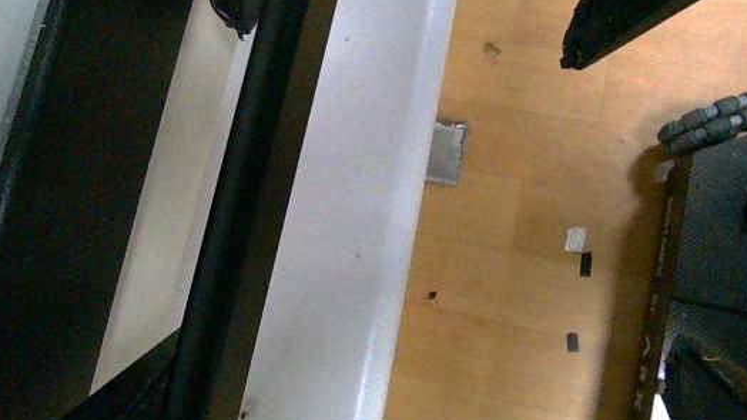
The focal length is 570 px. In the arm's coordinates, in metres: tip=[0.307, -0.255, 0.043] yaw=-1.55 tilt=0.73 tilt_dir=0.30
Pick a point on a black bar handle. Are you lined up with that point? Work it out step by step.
Black bar handle: pixel (241, 288)
Where the gripper would land if lowered vertically: (500, 313)
Offset right in the image ≈ -0.021 m
Offset up in the image ≈ 0.006 m
Image right, in the arm's axes = (cos(yaw), sin(yaw)) = (cos(-1.55), sin(-1.55)) = (0.021, -1.000)
Image up, in the arm's axes = (-sin(yaw), cos(yaw)) = (1.000, 0.021)
Move = offset right × image right + offset up × image up = -0.021 × (0.021, -1.000) + 0.006 × (1.000, 0.021) = (0.006, 0.021) m
Goal = tip + move = (0.307, -0.255) + (0.006, 0.021) = (0.313, -0.234) m
Length of the move = √(0.006² + 0.021²) = 0.022 m
Lined up (within 0.02 m)? 0.022 ≥ 0.02, so no
